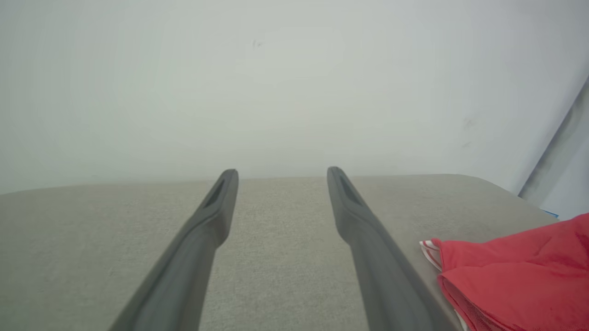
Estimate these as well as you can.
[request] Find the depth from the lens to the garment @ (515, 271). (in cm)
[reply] 25 cm
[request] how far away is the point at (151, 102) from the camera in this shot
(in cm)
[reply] 49 cm
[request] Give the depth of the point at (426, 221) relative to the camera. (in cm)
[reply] 37 cm
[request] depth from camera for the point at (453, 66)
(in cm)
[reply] 63 cm
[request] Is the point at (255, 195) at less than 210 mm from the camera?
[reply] no
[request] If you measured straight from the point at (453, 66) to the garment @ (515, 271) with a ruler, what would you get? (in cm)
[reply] 59 cm
